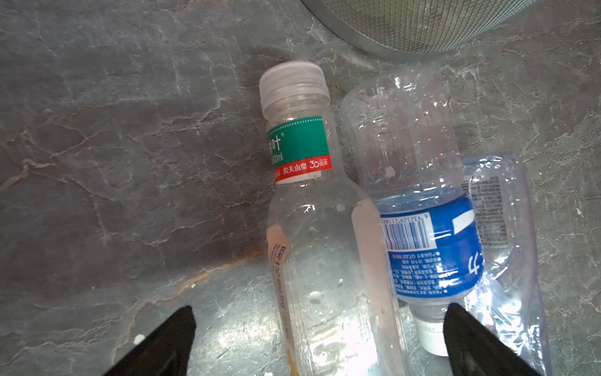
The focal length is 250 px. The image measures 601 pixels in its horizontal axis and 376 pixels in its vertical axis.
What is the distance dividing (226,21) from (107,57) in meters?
0.074

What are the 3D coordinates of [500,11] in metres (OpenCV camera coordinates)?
(0.116, -0.096, 0.133)

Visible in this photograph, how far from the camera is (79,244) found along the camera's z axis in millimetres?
152

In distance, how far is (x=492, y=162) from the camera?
6.19 inches

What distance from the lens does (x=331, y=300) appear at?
0.412ft

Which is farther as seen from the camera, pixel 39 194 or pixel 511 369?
pixel 39 194

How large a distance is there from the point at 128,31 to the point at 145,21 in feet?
0.038

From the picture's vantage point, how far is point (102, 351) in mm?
154

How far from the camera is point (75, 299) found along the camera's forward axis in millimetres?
152

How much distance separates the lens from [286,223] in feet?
0.445

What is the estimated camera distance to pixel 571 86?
237 mm

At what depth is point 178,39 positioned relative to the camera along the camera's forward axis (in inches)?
6.42

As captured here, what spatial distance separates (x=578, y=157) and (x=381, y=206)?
262mm

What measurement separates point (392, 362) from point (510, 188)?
125 mm

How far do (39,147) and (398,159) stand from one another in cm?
19.9

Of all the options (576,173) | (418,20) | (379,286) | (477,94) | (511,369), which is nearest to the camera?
(511,369)

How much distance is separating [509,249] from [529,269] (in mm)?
19

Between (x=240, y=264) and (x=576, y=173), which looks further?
(x=576, y=173)

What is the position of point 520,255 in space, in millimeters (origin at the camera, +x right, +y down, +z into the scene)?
(142, 41, 154)

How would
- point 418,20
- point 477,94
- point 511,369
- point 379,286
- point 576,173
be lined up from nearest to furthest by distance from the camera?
point 511,369 < point 379,286 < point 418,20 < point 477,94 < point 576,173

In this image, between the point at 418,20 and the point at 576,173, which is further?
the point at 576,173

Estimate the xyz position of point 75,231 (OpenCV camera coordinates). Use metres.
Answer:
(-0.125, 0.022, 0.152)

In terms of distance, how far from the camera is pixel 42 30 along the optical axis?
149mm
